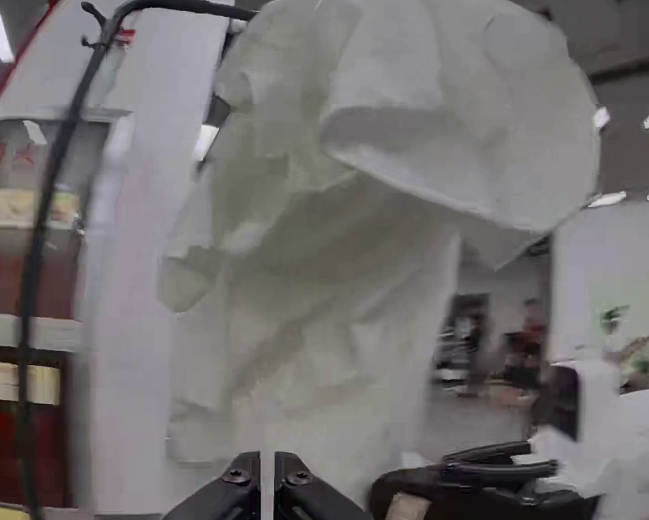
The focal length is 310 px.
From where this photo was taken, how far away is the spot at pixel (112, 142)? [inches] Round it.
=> Depth: 34 in.
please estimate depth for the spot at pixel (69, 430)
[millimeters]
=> The spot at pixel (69, 430) sits about 640 mm away.
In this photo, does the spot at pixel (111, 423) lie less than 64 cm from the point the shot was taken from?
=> no
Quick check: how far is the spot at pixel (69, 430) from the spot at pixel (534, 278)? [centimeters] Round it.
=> It comes to 626 cm.
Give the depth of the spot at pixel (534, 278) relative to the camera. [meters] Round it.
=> Maybe 4.94 m.
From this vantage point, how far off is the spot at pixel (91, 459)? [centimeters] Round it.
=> The depth is 65 cm.
